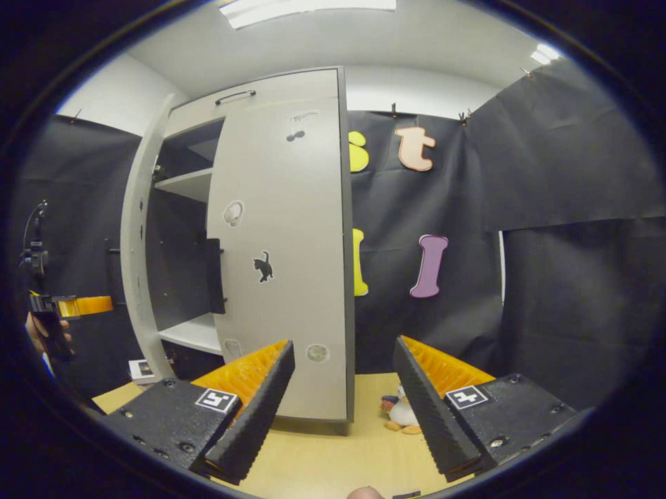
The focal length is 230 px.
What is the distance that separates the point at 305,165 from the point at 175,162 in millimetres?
434

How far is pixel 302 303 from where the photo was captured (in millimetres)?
382

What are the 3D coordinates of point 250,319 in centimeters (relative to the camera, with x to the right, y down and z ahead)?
(-15.9, 15.3, 38.6)

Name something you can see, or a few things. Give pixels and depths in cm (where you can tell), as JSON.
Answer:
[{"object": "light wooden table", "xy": [337, 461]}, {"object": "cabinet", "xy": [253, 93]}, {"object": "small plush toy", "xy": [399, 414], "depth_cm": 46.8}]

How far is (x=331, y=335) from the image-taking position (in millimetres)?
382

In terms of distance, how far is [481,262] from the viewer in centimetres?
81.7

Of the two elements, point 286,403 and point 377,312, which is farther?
point 377,312

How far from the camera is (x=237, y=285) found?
0.39 m

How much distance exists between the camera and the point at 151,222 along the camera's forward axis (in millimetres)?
421

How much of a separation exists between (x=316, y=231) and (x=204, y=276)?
544mm

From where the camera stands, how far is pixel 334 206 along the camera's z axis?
376 millimetres

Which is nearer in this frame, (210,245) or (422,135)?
(210,245)

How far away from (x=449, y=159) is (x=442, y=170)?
0.08m

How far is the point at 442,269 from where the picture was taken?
0.86m

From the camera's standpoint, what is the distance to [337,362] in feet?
1.26

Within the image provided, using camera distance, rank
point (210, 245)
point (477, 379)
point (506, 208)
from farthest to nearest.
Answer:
point (506, 208), point (210, 245), point (477, 379)

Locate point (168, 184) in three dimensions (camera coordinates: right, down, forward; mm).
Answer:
(-420, -191, 430)

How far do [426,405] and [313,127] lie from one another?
0.48 metres
